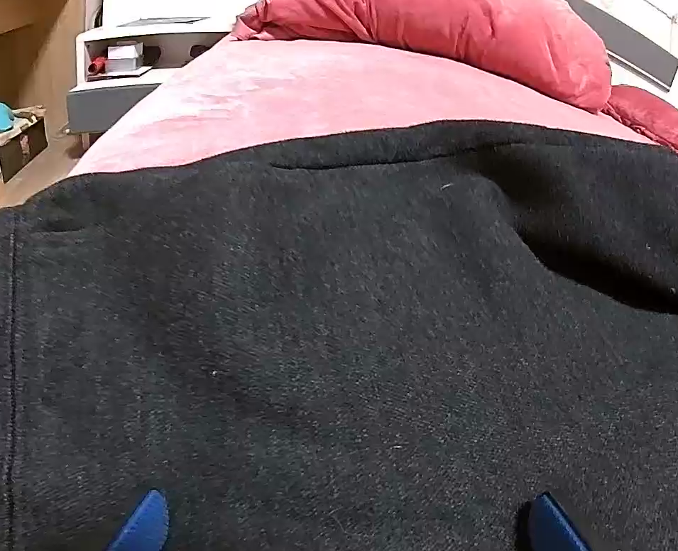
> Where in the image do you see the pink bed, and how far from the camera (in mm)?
<282, 97>, 377 millimetres
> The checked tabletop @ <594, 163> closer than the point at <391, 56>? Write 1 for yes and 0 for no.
No checked tabletop in view, so I can't say.
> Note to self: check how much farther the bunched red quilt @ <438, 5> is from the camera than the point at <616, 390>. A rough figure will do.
About 665 millimetres further away.
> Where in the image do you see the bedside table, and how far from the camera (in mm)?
<112, 110>, 1301 millimetres
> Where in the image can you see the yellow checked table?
I can't see the yellow checked table here.
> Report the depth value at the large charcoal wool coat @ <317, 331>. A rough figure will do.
I'd estimate 125 millimetres.
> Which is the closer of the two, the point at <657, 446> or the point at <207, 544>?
Going with the point at <207, 544>.
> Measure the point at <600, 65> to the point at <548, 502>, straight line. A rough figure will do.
Just about 1190 millimetres.
